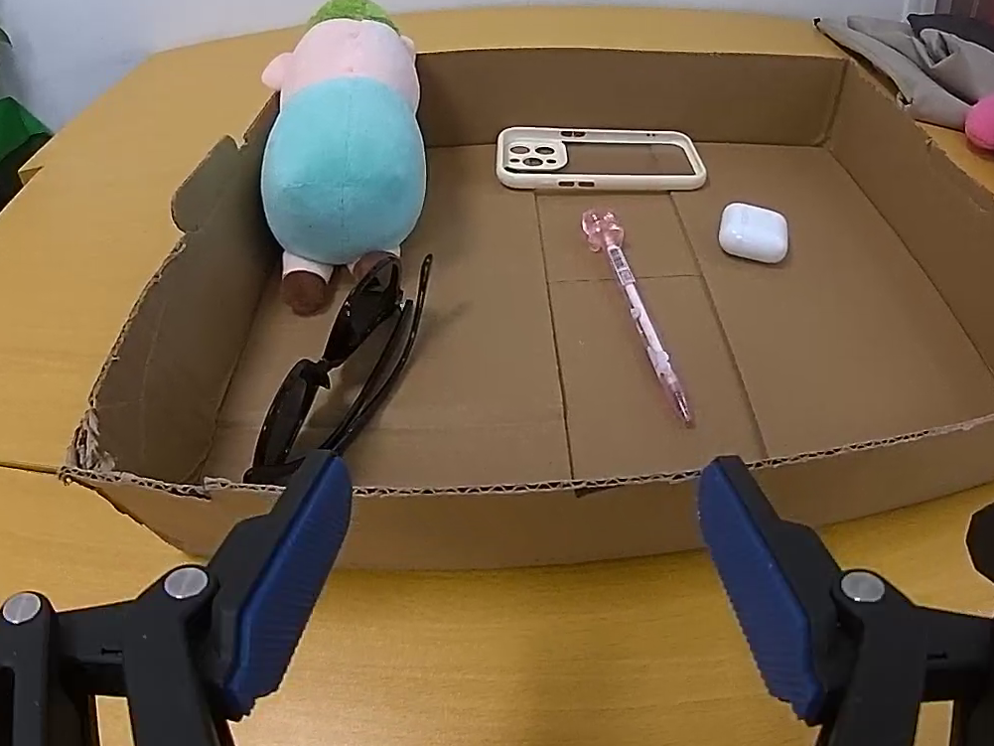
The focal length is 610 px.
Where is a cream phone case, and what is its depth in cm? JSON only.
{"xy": [600, 158], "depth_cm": 44.4}
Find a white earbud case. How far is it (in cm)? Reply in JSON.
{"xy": [754, 232], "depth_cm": 34.4}
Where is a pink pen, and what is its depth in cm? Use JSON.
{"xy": [639, 305], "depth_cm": 31.5}
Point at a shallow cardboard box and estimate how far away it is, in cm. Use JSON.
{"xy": [898, 464], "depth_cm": 17.7}
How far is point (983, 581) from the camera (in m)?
0.193
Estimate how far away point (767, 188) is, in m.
0.418
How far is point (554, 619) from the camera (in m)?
0.205
